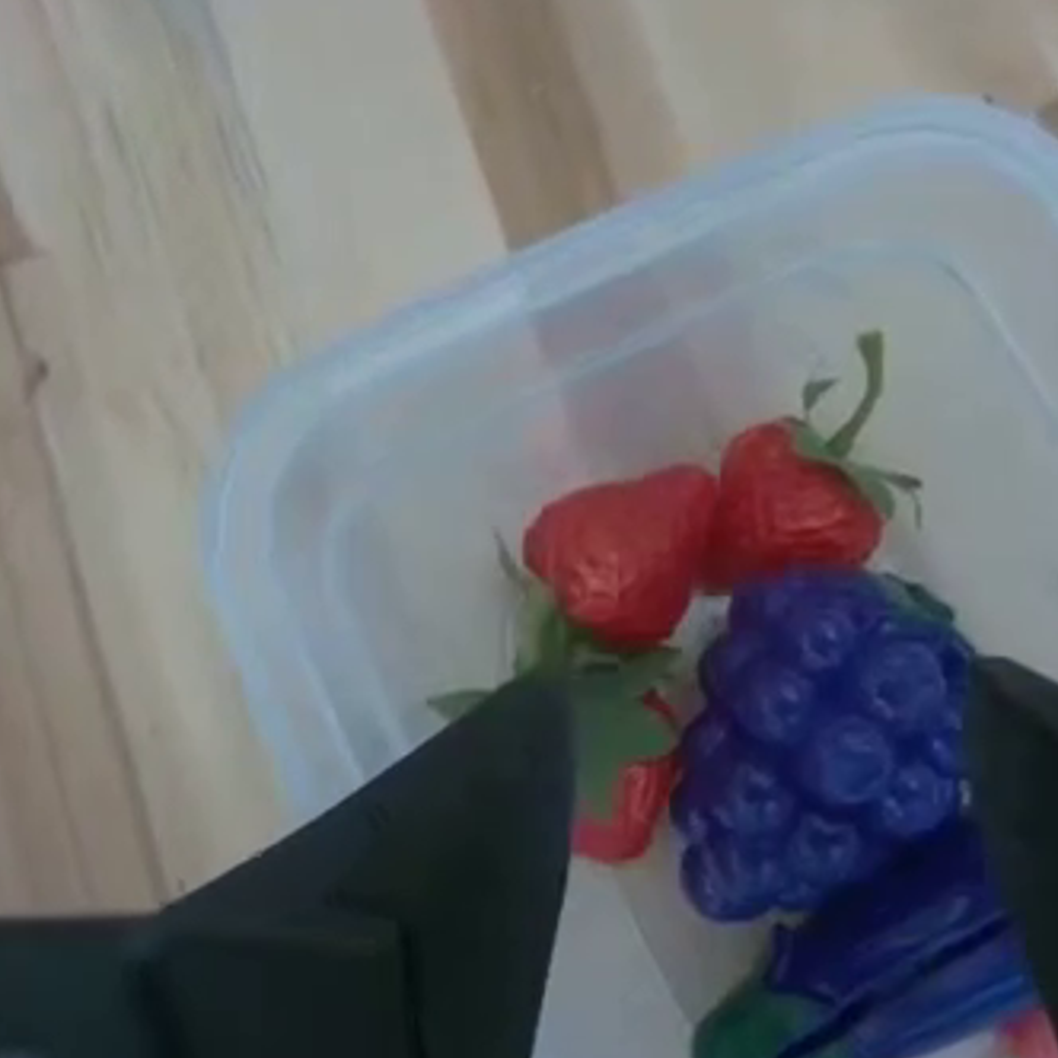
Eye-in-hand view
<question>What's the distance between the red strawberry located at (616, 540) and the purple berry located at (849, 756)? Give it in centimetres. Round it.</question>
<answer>~5 cm</answer>
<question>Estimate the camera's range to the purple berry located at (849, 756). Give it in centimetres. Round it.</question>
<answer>~15 cm</answer>
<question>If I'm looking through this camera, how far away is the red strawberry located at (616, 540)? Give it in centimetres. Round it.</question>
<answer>~17 cm</answer>
